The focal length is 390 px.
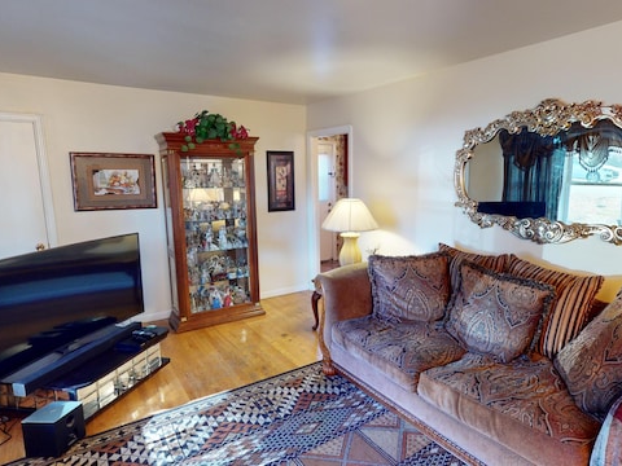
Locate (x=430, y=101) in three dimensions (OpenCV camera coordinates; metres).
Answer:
(0.99, -1.08, 3.16)

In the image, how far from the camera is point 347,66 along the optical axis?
2963mm

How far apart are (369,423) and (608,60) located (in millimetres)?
2494

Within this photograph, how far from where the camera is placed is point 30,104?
345 centimetres

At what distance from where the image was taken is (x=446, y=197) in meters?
3.11

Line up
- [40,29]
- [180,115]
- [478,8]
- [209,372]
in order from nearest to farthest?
[478,8] → [40,29] → [209,372] → [180,115]

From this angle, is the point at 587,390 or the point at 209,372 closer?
the point at 587,390

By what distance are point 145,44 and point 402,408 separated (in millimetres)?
2676

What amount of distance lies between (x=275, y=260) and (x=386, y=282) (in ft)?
7.61

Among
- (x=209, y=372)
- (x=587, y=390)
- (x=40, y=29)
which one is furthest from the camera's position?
(x=209, y=372)

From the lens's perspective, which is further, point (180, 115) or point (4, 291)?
point (180, 115)

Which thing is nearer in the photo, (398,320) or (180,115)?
(398,320)

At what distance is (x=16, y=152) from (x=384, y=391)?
135 inches

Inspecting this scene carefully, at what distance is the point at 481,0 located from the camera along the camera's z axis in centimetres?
178

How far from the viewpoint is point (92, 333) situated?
2914 mm

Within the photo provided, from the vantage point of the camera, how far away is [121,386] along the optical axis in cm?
276

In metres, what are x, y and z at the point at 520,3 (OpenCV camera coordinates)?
(1.00, -1.09, 1.80)

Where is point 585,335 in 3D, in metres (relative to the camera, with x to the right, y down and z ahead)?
(1.31, 0.49, 1.78)

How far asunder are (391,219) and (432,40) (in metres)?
1.71

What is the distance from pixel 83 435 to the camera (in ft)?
7.70

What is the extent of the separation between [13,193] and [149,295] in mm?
1435

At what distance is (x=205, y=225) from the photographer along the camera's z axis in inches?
160

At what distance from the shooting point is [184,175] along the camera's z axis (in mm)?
3846
